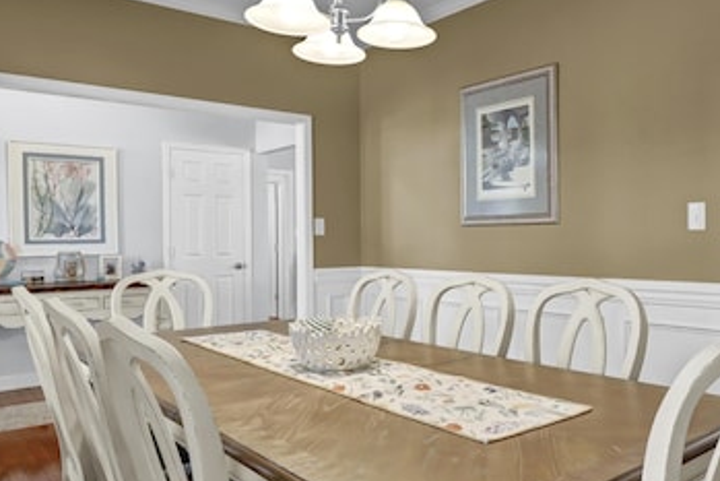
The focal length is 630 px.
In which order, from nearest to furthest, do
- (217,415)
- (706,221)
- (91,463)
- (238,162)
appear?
(217,415), (91,463), (706,221), (238,162)

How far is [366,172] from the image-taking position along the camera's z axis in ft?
15.4

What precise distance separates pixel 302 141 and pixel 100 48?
52.1 inches

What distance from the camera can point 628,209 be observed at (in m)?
2.94

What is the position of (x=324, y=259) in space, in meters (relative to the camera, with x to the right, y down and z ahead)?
(-0.22, 0.13, 4.59)

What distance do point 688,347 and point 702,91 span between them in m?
1.15

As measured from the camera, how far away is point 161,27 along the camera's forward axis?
4.00 metres

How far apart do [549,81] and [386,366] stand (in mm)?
2054

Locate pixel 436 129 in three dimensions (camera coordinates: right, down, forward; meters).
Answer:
(0.52, -0.73, 4.11)

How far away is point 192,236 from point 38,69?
2639 millimetres

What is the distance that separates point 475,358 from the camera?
209 cm

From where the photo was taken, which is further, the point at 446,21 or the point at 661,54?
the point at 446,21

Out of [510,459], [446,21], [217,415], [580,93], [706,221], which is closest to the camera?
[510,459]

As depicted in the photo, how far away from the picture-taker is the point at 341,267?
15.3ft

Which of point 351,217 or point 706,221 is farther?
point 351,217

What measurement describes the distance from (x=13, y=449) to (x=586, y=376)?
3338 mm

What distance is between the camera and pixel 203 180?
618cm

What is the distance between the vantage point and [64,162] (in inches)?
214

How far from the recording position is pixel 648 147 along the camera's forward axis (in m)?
2.84

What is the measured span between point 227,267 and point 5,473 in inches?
125

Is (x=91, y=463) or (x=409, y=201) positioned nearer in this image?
(x=91, y=463)

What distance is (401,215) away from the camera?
4.42 metres

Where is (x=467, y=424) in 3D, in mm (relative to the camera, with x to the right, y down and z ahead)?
(239, 401, 1363)
